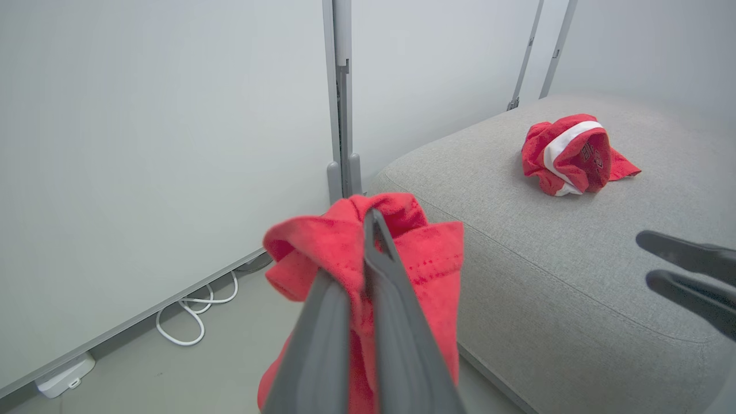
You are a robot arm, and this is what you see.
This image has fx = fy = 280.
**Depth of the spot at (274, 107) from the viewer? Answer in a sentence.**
The estimated depth of the spot at (274, 107) from the camera is 24.2 inches.

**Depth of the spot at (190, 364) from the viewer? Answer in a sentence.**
The estimated depth of the spot at (190, 364) from the camera is 22.7 inches.

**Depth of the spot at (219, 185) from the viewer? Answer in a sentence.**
The estimated depth of the spot at (219, 185) from the camera is 23.7 inches.

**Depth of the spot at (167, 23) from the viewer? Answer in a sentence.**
The estimated depth of the spot at (167, 23) from the camera is 16.9 inches.

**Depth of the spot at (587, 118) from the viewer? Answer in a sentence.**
The estimated depth of the spot at (587, 118) from the camera is 15.3 inches.

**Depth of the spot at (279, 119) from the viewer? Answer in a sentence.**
The estimated depth of the spot at (279, 119) from the camera is 24.9 inches.

